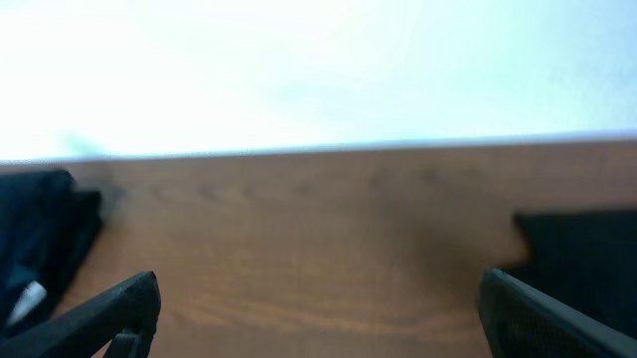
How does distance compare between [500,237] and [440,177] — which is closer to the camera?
[500,237]

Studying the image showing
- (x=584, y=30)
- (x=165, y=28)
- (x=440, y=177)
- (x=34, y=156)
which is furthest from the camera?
(x=34, y=156)

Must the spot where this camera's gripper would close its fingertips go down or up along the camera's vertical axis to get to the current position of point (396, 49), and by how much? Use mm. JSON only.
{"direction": "up", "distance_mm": 225}

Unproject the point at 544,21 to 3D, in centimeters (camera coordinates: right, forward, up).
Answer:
(30.5, 42.5, 20.8)

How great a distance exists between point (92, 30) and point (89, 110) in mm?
197

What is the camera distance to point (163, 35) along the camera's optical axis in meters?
0.51

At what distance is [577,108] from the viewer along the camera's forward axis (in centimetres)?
51.2

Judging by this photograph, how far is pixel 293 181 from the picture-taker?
614mm

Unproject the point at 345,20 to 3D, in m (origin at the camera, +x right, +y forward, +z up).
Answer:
(0.043, 0.455, 0.223)

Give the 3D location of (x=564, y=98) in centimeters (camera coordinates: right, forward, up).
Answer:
(39.2, 50.3, 12.4)

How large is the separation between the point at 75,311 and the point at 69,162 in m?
0.92

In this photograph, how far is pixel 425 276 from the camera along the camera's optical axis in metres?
0.45

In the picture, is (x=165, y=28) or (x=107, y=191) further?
(x=107, y=191)

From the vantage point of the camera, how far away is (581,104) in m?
0.51

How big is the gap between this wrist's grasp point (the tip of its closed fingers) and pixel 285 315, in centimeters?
39.1

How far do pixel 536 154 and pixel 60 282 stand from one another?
83.0 centimetres

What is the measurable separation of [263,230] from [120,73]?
0.38 m

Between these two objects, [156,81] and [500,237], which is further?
[156,81]

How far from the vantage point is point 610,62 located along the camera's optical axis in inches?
17.87

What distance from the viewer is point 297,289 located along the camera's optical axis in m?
0.47

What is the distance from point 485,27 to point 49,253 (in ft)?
2.43

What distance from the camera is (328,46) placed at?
19.14 inches

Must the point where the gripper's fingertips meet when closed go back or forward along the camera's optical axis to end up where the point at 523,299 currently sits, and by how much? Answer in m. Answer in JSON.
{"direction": "back", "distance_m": 0.020}

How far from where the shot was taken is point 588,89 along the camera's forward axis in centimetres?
48.6

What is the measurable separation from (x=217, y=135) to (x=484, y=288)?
62.7cm

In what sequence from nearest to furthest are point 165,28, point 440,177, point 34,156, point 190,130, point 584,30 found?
point 584,30, point 165,28, point 440,177, point 190,130, point 34,156

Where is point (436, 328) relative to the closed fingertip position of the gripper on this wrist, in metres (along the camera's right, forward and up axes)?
(0.152, 0.308, -0.155)
